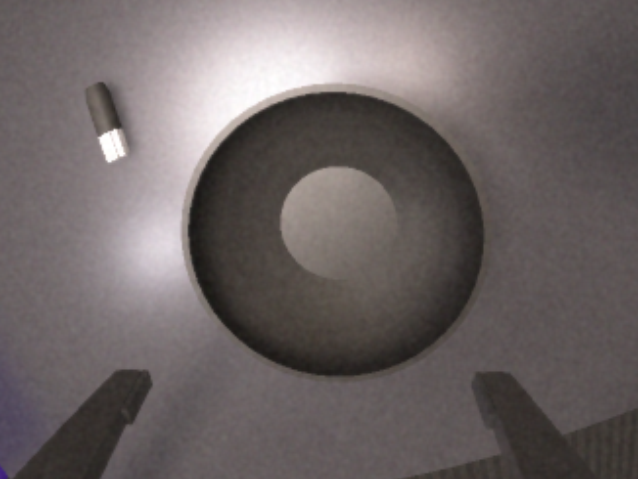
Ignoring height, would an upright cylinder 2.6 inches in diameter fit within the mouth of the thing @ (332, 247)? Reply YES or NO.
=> YES
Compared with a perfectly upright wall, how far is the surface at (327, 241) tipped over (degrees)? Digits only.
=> 90
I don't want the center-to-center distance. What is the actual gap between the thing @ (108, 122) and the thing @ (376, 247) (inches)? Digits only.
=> 2.2
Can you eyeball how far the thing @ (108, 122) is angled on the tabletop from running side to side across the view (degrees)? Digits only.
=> 71
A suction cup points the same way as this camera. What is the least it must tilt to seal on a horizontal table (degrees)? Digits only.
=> 17
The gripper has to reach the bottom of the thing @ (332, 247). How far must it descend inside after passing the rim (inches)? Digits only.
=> 1.5
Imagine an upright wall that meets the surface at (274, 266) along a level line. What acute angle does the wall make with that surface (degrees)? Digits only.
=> 60
